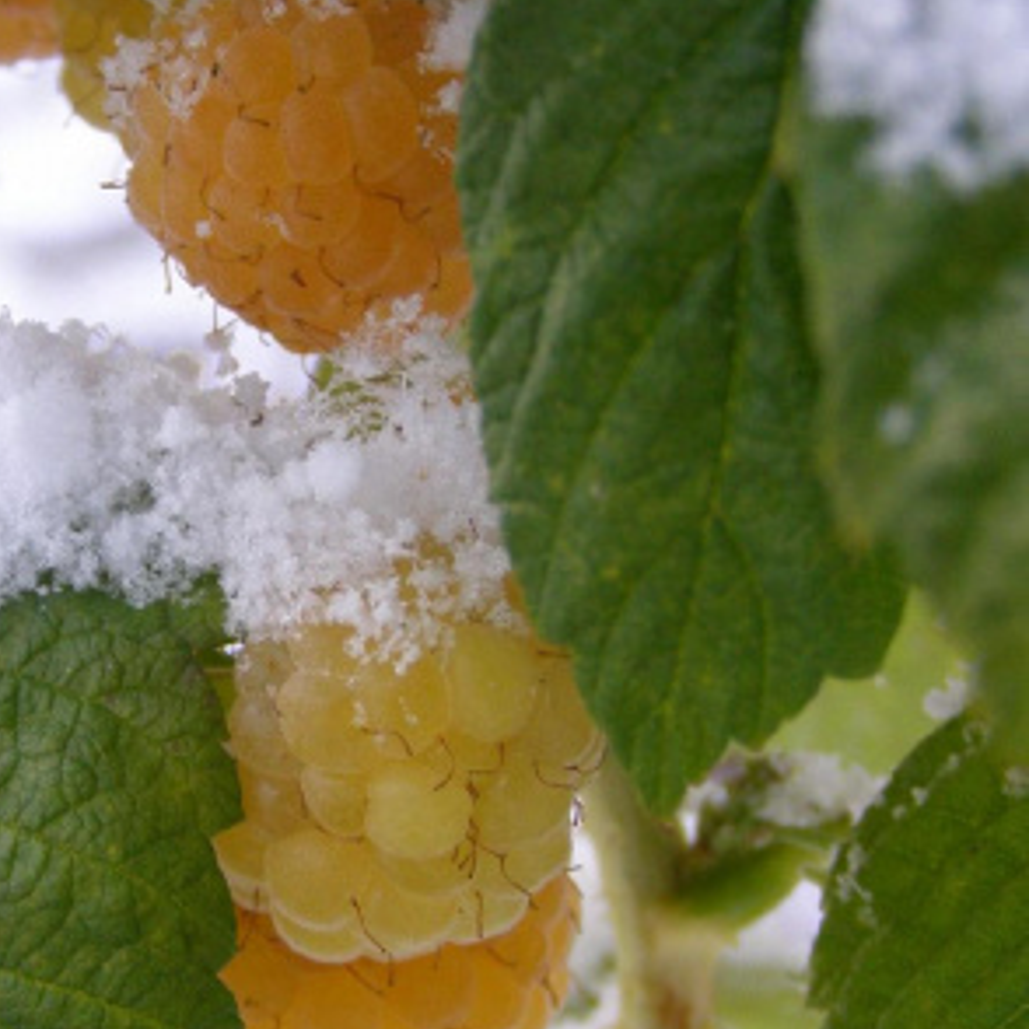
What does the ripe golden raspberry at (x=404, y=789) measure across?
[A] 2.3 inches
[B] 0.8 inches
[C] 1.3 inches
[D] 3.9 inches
B
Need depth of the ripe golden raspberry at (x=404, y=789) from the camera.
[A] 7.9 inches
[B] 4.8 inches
A
